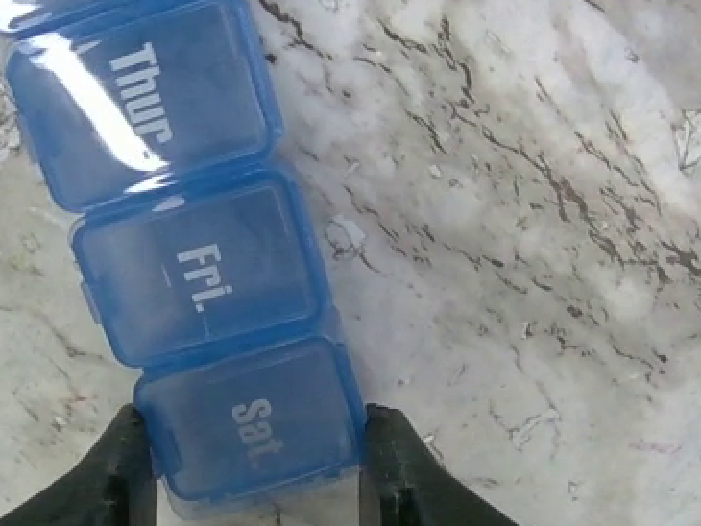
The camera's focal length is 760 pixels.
Along the camera's viewing axis, the point at (592, 16) is 5.5 in out.
Along the camera's viewing axis, the containers at (173, 275) is 4.8 in out.
Along the camera's viewing axis, the point at (619, 48) is 5.6 in out.
Along the camera's viewing axis, the point at (273, 406) is 5.0 in out.
Along the camera's viewing axis, the point at (454, 187) is 5.8 in out.
